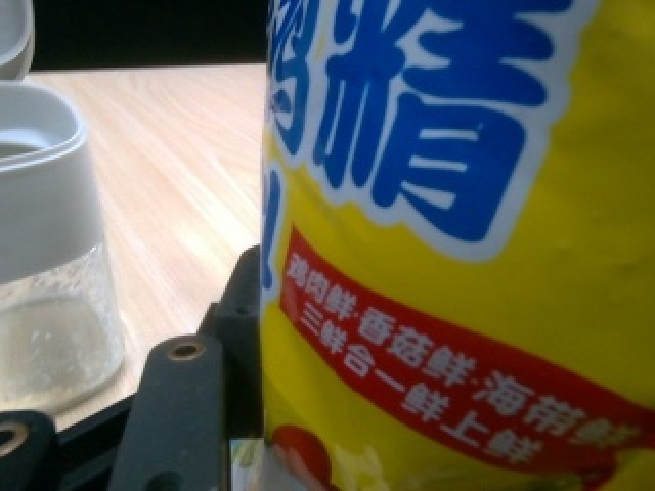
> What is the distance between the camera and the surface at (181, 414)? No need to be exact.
about 6 centimeters
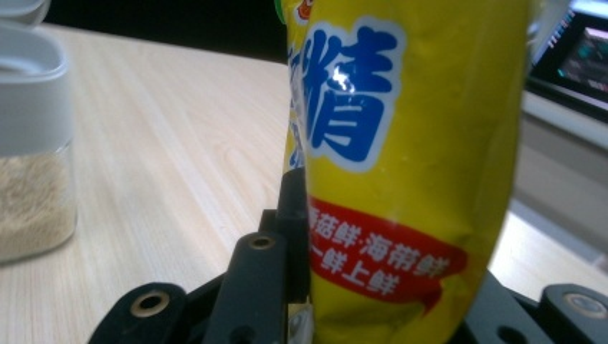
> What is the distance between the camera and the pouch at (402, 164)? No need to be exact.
about 5 centimeters
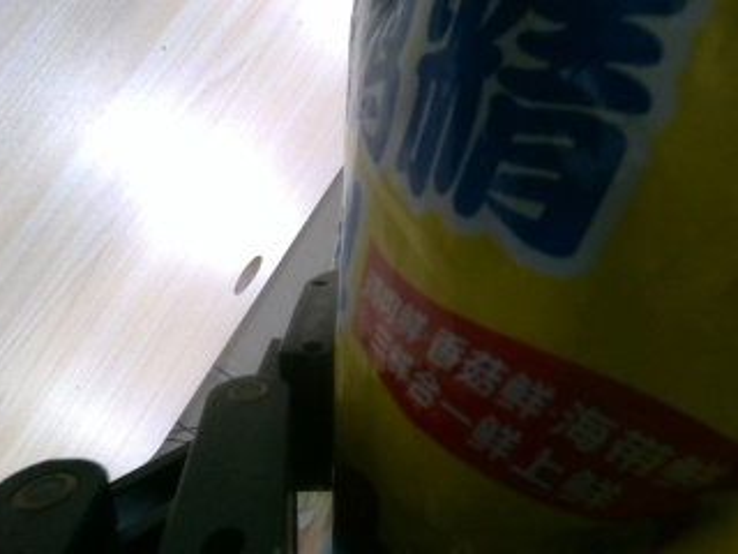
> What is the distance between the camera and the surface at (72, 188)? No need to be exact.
about 25 centimeters
